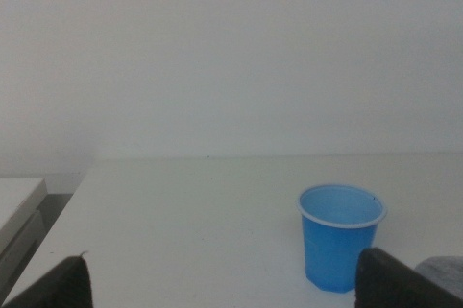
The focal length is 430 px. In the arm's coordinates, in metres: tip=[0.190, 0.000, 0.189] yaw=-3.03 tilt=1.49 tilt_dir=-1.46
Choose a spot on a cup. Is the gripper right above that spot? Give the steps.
Cup: at (342, 210)
Where the gripper would land: below the picture
Offset right in the picture ~ 0.114 m
Offset up in the picture ~ 0.243 m
Picture right, in the arm's axes = (cos(yaw), sin(yaw)) = (cos(-3.03), sin(-3.03)) = (-0.994, -0.111)
Picture up, in the arm's axes = (-sin(yaw), cos(yaw)) = (0.111, -0.994)
Move = offset right * picture right + offset up * picture up = 0.114 * (-0.994, -0.111) + 0.243 * (0.111, -0.994) = (-0.086, -0.254) m
Target = tip + move = (0.190, 0.000) + (-0.086, -0.254) = (0.104, -0.254) m
Distance to move = sqrt((-0.086)**2 + (-0.254)**2) = 0.268 m
Lined up (within 0.02 m)? 0.268 >= 0.02, so no
